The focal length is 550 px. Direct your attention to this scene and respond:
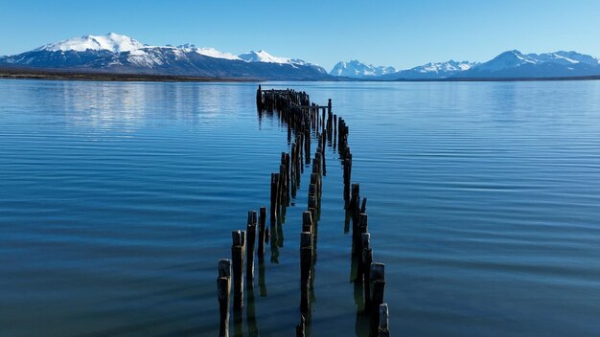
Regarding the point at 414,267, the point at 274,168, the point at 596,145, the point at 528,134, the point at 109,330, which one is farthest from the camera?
the point at 528,134

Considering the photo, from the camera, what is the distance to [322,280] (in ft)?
34.9

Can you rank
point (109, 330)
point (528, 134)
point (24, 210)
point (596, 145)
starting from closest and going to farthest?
1. point (109, 330)
2. point (24, 210)
3. point (596, 145)
4. point (528, 134)

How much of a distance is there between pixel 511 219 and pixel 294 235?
228 inches

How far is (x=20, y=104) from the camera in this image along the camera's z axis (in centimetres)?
5300

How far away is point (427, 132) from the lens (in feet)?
114

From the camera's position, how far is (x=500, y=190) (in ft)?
58.3

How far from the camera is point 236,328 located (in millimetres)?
8820

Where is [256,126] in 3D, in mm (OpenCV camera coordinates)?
(-3135, -2997, 39250)

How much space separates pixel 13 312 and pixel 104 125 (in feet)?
94.4

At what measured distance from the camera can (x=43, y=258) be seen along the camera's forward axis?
1138cm

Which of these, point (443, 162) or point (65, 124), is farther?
point (65, 124)

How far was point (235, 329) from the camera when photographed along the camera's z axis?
8.79 meters

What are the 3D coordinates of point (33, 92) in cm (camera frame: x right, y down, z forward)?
(-3841, -1096, 7856)

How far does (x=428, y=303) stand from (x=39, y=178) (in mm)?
14795

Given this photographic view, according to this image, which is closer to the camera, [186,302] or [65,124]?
[186,302]

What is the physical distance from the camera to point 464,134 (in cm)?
3388

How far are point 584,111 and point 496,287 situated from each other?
165ft

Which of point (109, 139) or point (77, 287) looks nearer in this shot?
point (77, 287)

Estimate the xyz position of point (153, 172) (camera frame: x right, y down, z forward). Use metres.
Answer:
(-5.46, 0.16, 20.41)

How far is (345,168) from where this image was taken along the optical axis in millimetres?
16969

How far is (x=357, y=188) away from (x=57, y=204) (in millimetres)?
8724

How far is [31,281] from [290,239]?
5.71m
